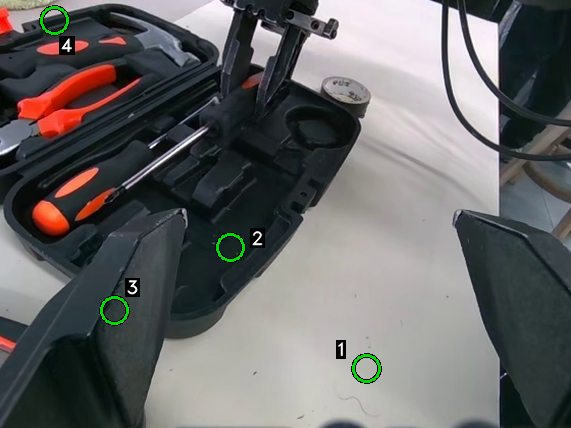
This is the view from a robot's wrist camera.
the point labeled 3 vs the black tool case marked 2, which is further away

the black tool case marked 2

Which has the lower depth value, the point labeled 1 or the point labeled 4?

the point labeled 1

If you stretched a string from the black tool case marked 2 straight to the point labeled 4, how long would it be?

27.3cm

